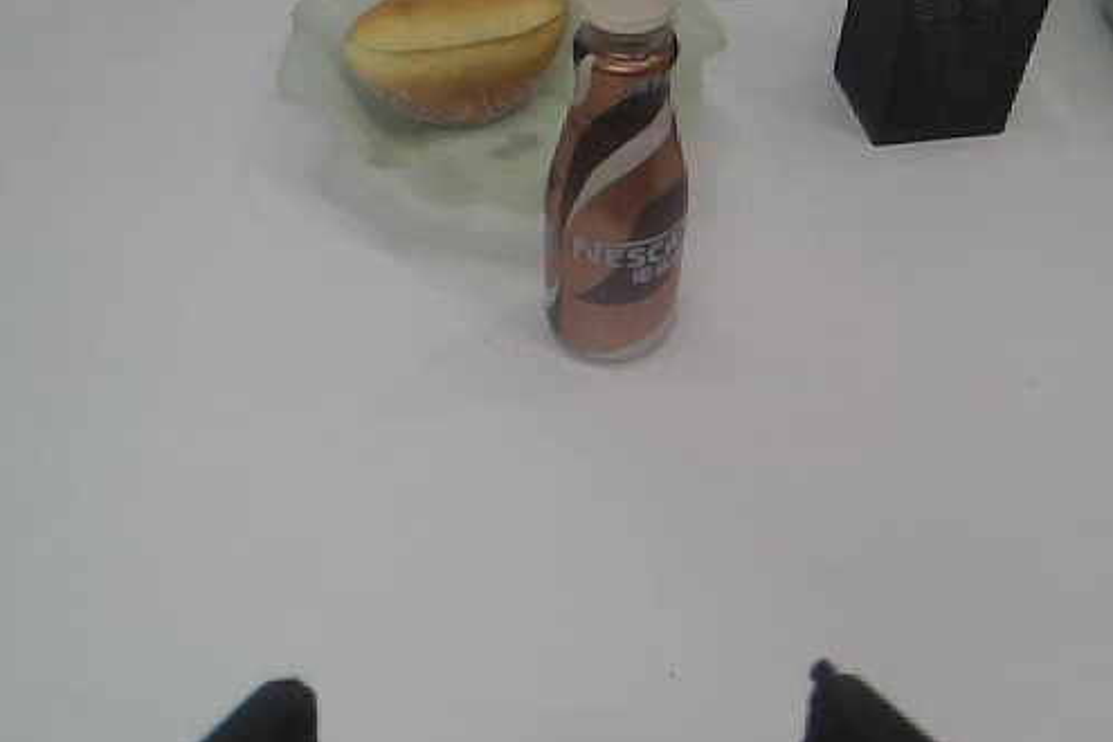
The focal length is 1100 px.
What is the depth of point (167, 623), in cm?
40.5
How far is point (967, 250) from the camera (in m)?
0.528
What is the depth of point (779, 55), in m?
0.637
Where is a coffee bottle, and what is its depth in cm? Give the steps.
Pixel: (617, 207)
Edges: (552, 163), (684, 163)
Apparent span = 684 − 552 = 132 px
Real span ≈ 5.1 cm
Distance from the camera = focal length × real span / apparent span = 1100 × 5.1 / 132 = 42.5 cm
